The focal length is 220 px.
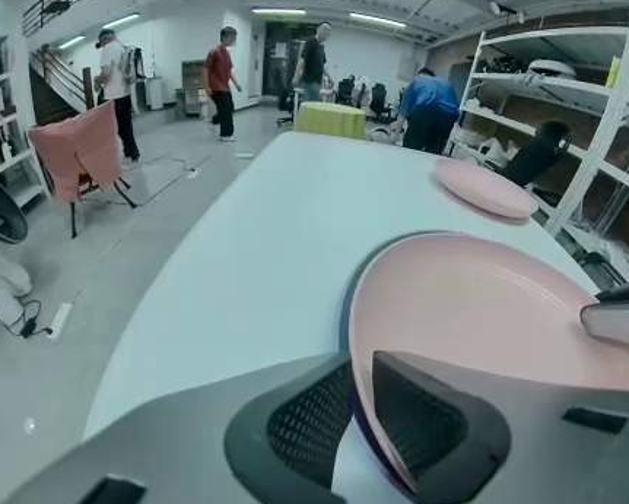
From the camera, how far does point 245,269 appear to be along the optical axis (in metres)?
0.21

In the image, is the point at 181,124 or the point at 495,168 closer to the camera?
the point at 495,168

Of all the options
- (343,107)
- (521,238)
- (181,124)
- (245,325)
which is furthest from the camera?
(181,124)

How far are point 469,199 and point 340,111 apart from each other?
168.9 cm

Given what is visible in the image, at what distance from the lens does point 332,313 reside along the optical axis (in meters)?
0.18

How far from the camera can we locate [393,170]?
0.44 meters

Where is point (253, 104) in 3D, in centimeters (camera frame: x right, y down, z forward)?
(-198.7, -429.4, 584.5)

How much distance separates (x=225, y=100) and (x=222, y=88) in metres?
0.17

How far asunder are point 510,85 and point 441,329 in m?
2.82

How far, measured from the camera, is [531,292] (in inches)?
5.08

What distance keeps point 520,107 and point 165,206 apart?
3856mm

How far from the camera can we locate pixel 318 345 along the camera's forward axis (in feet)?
0.53

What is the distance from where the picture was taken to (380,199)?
332 millimetres

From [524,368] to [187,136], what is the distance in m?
4.43

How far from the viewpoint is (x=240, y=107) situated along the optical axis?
521.8 centimetres

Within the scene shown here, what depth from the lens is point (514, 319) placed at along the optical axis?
0.410 feet

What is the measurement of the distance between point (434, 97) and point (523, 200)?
157.1 centimetres

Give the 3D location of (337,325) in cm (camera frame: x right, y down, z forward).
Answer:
(1.7, 5.9, 17.2)

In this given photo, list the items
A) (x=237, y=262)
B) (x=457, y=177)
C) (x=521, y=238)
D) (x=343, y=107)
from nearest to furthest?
(x=237, y=262) < (x=521, y=238) < (x=457, y=177) < (x=343, y=107)

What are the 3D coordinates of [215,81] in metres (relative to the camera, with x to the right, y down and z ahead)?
(-1.487, -2.296, 2.545)

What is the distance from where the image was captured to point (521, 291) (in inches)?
5.26

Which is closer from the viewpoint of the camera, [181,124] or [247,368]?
[247,368]

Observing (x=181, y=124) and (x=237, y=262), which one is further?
(x=181, y=124)
